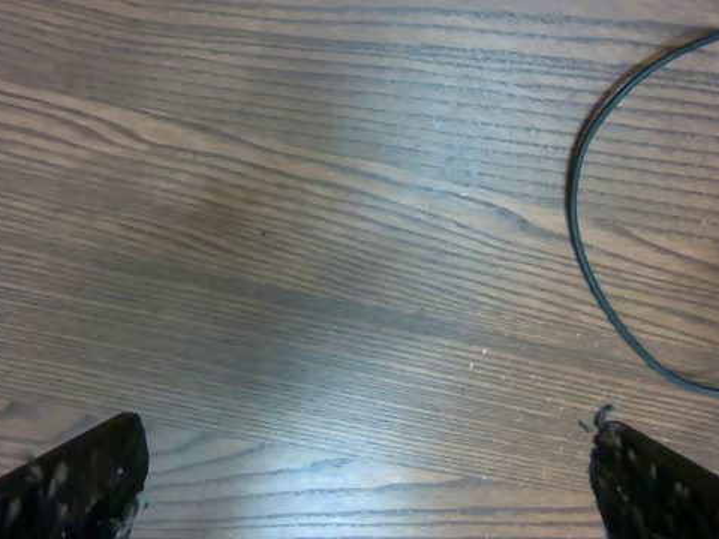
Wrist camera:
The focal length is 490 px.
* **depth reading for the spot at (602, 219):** 25.7 centimetres.
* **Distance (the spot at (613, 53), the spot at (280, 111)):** 16.9 centimetres.
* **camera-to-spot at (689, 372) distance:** 27.8 centimetres.
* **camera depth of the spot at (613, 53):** 23.9 centimetres.
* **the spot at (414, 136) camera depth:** 24.4 centimetres.
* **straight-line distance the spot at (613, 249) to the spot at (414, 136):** 12.5 centimetres.
